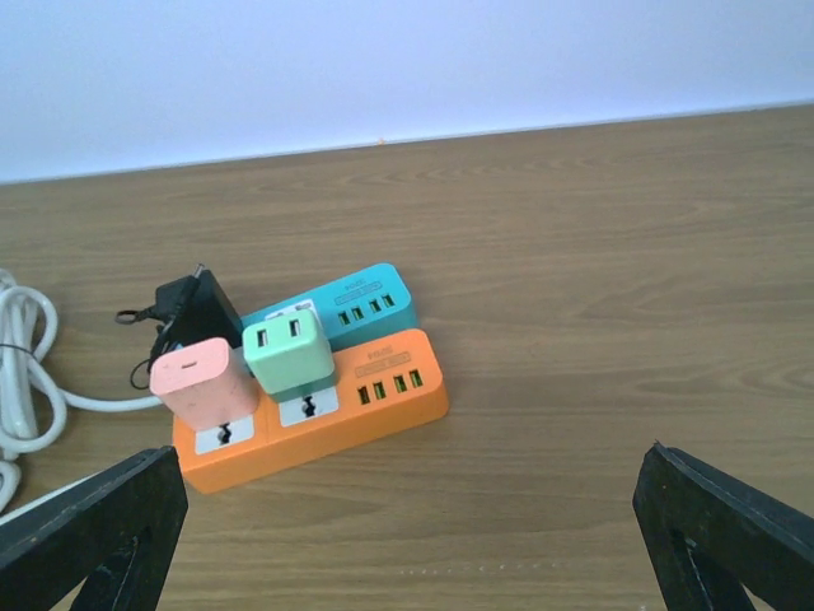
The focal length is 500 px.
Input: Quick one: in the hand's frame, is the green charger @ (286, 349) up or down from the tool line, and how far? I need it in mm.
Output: 61 mm down
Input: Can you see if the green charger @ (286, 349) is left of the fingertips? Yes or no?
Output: yes
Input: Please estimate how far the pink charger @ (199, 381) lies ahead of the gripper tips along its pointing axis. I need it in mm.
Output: 139 mm
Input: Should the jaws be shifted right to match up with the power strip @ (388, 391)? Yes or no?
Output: no
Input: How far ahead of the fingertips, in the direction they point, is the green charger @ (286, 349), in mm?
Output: 149 mm
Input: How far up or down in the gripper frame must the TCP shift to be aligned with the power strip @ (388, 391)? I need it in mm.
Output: 95 mm down
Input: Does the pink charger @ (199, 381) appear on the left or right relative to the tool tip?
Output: left
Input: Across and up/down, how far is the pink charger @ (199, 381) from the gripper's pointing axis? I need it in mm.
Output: 108 mm left; 74 mm down
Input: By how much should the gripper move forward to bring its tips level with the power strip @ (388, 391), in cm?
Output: 16.1 cm
